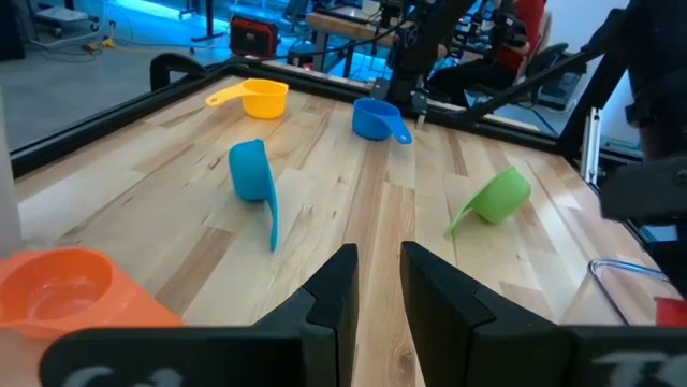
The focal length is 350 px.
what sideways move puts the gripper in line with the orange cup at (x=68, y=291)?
206 mm to the left

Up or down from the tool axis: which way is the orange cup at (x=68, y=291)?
down

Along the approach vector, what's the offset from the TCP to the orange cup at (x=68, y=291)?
~106 mm

